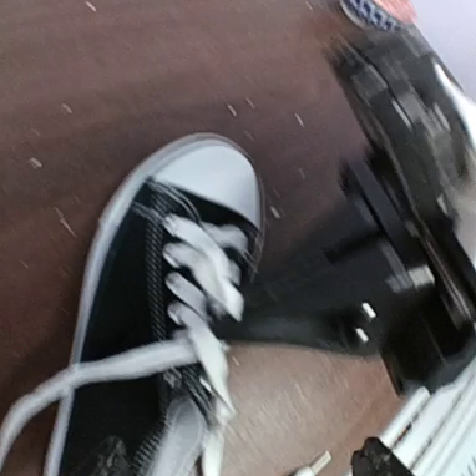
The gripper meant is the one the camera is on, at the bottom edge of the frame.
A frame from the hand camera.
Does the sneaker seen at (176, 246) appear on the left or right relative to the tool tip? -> From what I can see, left.
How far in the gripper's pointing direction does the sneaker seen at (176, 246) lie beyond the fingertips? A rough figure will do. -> Looks like 13 cm.
